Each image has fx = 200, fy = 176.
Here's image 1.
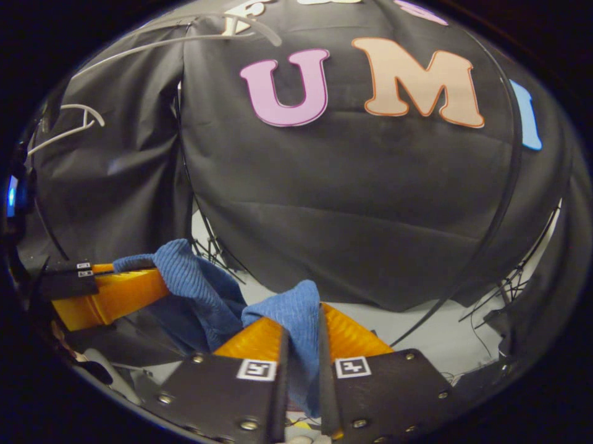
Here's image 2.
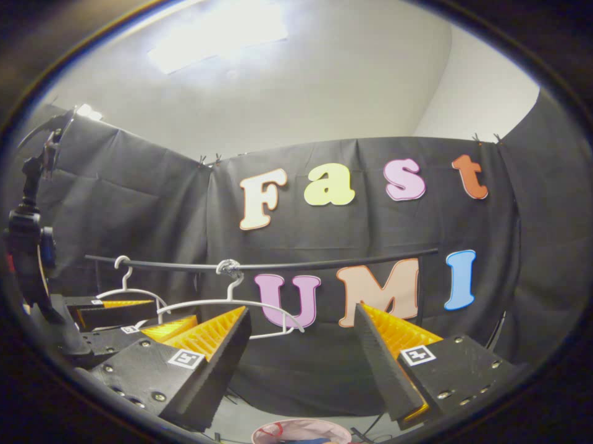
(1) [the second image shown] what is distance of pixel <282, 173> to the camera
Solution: 1.066 m.
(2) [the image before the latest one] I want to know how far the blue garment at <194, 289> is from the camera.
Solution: 0.122 m.
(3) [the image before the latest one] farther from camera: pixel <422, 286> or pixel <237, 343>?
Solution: Pixel <422, 286>.
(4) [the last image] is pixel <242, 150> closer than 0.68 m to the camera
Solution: Nope.
